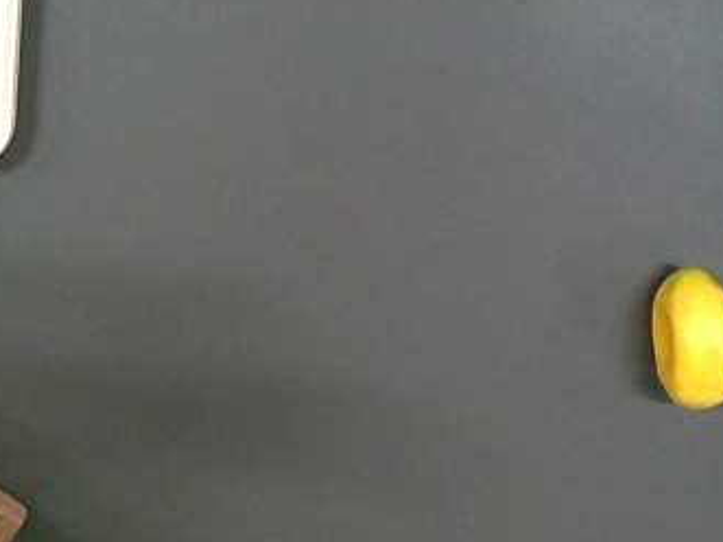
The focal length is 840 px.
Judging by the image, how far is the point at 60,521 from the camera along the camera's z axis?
58.2cm

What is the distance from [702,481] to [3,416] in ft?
1.529

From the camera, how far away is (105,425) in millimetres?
563

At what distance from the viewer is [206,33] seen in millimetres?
505

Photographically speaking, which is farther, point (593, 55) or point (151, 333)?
point (151, 333)

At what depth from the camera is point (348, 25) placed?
49.7 cm

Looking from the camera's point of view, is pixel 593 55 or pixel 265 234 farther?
pixel 265 234

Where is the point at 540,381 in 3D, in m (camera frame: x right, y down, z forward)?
(0.115, 0.071, 0.535)

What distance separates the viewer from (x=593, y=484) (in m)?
0.547

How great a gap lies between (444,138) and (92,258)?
0.761 ft

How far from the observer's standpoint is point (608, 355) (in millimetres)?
528

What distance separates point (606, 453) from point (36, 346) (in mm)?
378

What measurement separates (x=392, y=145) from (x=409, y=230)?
53mm

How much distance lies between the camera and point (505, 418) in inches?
21.33

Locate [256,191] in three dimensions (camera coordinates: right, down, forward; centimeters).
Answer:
(-6.3, -4.8, 52.2)

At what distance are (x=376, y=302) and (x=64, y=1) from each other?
10.09 inches

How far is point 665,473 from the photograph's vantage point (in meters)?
0.542

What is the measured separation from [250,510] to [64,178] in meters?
0.246

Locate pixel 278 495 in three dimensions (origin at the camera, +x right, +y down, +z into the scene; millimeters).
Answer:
(-55, 151, 565)

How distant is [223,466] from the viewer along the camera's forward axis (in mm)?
564

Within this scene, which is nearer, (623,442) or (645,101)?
(645,101)
